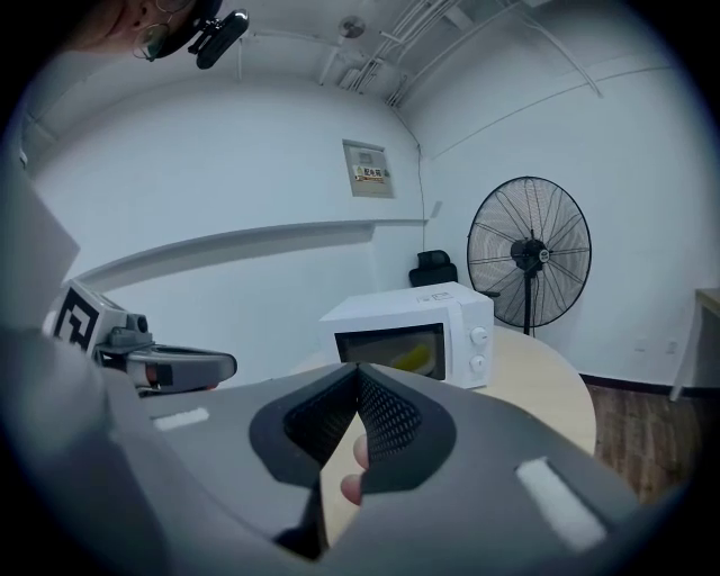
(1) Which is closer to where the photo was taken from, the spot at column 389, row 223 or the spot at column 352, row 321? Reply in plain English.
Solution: In the depth comparison of the spot at column 389, row 223 and the spot at column 352, row 321, the closer one is the spot at column 352, row 321.
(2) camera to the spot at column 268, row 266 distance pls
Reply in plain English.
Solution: In camera coordinates, the spot at column 268, row 266 has a depth of 1.12 metres.
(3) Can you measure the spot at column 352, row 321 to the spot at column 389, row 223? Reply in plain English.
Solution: The distance separating the spot at column 352, row 321 and the spot at column 389, row 223 is roughly 1.26 metres.
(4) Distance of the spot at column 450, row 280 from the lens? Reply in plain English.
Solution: The camera depth at the spot at column 450, row 280 is 1.51 metres.
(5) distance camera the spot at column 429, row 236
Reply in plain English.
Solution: The camera is separated from the spot at column 429, row 236 by 1.66 metres.
